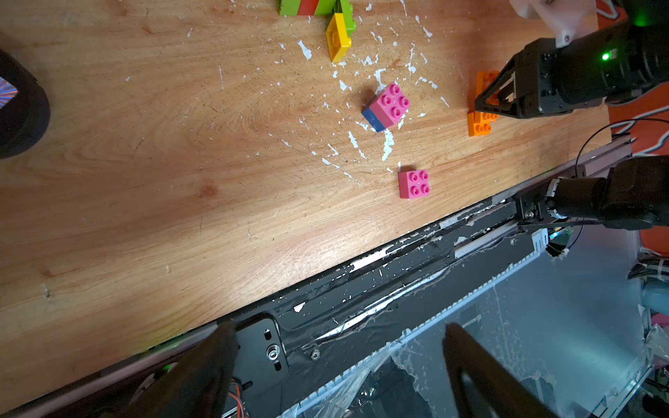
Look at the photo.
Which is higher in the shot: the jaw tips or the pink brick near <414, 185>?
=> The pink brick near <414, 185>.
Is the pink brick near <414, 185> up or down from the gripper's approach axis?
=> Down.
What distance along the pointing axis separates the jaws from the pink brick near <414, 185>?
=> About 0.205 m.
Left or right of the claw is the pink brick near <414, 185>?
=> Right.
